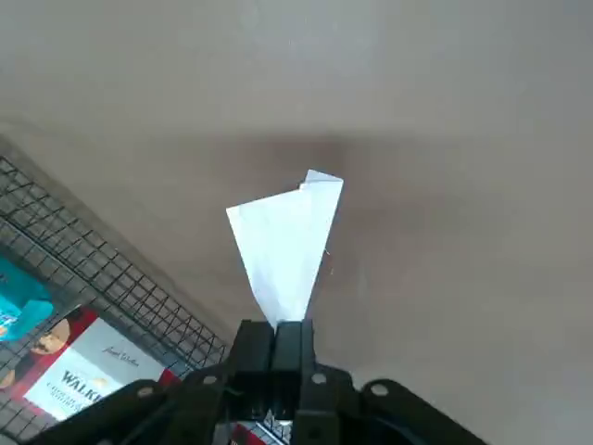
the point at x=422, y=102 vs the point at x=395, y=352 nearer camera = The point at x=422, y=102
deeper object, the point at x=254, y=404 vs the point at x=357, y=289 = The point at x=357, y=289
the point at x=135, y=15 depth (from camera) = 0.23 m
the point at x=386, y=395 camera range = 0.09 m
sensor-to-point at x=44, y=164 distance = 0.27 m
